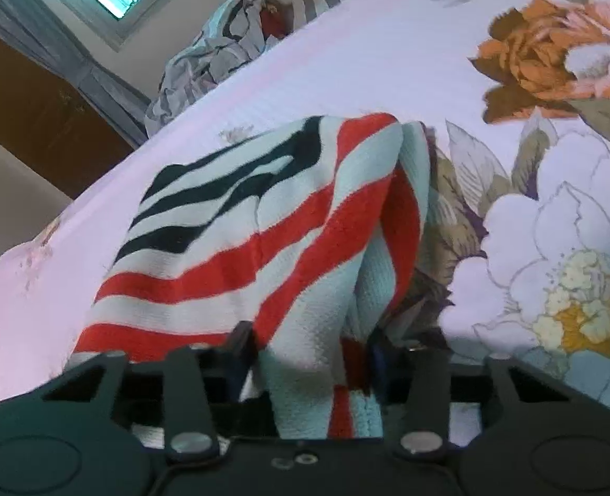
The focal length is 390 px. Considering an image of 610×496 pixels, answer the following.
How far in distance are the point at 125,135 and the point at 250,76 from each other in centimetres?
176.2

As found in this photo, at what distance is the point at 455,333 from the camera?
0.444ft

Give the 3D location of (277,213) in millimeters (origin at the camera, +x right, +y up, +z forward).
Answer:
(-12, 14, 162)

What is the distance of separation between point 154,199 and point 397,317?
17.6 centimetres

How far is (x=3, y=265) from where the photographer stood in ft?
2.533

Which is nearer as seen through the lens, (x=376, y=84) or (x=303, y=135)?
(x=303, y=135)

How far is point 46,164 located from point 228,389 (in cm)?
268.6

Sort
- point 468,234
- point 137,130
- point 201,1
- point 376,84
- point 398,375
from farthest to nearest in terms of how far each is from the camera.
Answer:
1. point 137,130
2. point 201,1
3. point 376,84
4. point 468,234
5. point 398,375

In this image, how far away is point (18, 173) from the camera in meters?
2.140

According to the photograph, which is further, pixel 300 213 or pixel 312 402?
pixel 300 213

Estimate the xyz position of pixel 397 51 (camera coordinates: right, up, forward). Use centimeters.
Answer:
(6.4, 13.8, 24.3)

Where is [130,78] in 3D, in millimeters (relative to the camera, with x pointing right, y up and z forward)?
(-924, 883, 1763)

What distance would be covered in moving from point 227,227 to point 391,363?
4.40 inches

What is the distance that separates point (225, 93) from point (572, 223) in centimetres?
37.7

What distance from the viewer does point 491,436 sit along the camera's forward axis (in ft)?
0.178

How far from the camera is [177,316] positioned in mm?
169

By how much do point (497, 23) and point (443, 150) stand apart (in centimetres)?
10.6

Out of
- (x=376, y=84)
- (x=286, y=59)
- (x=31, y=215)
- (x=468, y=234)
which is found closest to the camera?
(x=468, y=234)

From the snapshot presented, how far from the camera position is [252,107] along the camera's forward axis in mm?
335

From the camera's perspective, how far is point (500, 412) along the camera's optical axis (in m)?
0.063

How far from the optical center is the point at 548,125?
0.475 ft

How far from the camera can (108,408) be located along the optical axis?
0.063m

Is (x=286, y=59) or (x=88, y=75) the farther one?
(x=88, y=75)
